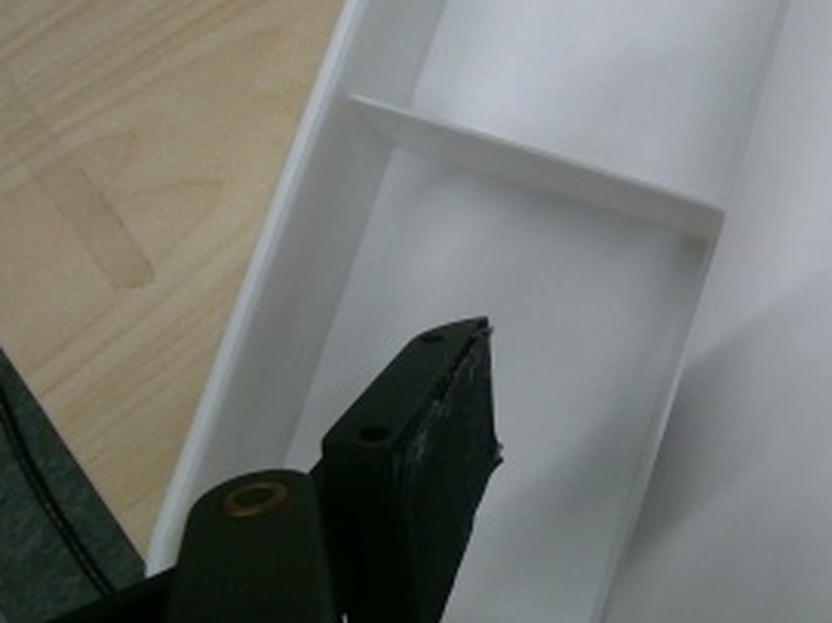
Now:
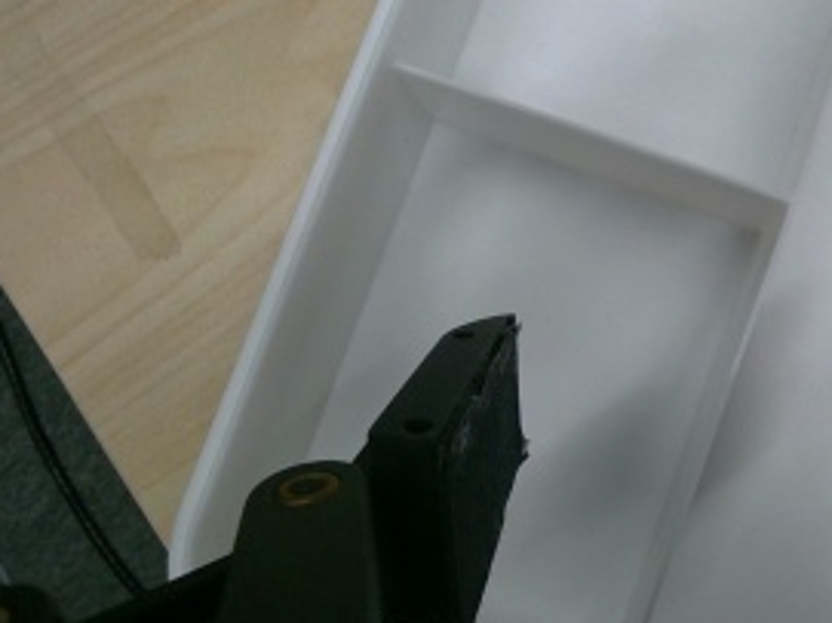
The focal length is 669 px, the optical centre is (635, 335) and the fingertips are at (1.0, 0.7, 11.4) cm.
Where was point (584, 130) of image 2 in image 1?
[531, 153]
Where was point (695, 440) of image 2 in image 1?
[651, 443]
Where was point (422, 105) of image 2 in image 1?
[380, 133]
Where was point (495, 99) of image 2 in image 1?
[450, 126]
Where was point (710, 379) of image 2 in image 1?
[663, 383]
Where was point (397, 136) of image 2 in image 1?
[357, 163]
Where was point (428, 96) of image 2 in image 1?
[385, 124]
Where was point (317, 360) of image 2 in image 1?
[286, 379]
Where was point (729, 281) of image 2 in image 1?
[679, 287]
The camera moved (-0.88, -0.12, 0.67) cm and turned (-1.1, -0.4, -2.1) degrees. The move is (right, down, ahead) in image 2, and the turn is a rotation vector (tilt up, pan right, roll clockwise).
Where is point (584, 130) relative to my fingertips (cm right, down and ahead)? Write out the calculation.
Match in image 1: (531, 153)
Lens distortion: small
Without the rotation = (531, 153) rotated by (1.1, 0.4, 2.1) degrees = (542, 136)
Parallax in x = 542 − 584 = -42 px
Pixels from centre = 542 − 635 = -93 px
Depth = (focal length × move right − pixels from centre × move ahead) / parallax = (669 × (-0.88) − (-93) × 0.67) / (-42) = (-588.72 − (-62.31)) / (-42) = -526.41 / (-42) = 12.5 cm
Right of the camera = (x − centre x) × depth / focal length = (584 − 635) × 12.5 / 669 = -1.0 cm
Down from the camera = (y − centre y) × depth / focal length = (130 − 335) × 12.5 / 669 = -3.8 cm
Offset = (right, down, depth) − fingertips = (-1.0, -3.8, 12.5) − (1.0, 0.7, 11.4) = (-2.0, -4.5, 1.1) cm
Between the fingers? no
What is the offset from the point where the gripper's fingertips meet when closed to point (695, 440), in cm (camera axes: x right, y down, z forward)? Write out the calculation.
Match in image 1: (651, 443)
Lens distortion: small
Without the rotation = (651, 443) rotated by (1.1, 0.4, 2.1) degrees = (652, 430)
Parallax in x = 652 − 695 = -43 px
Pixels from centre = 652 − 635 = 17 px
Depth = (focal length × move right − pixels from centre × move ahead) / parallax = (669 × (-0.88) − 17 × 0.67) / (-43) = (-588.72 − 11.39) / (-43) = -600.11 / (-43) = 14.0 cm
Right of the camera = (x − centre x) × depth / focal length = (695 − 635) × 14.0 / 669 = 1.3 cm
Down from the camera = (y − centre y) × depth / focal length = (440 − 335) × 14.0 / 669 = 2.2 cm
Offset = (right, down, depth) − fingertips = (1.3, 2.2, 14.0) − (1.0, 0.7, 11.4) = (0.3, 1.5, 2.6) cm
Between the fingers? no
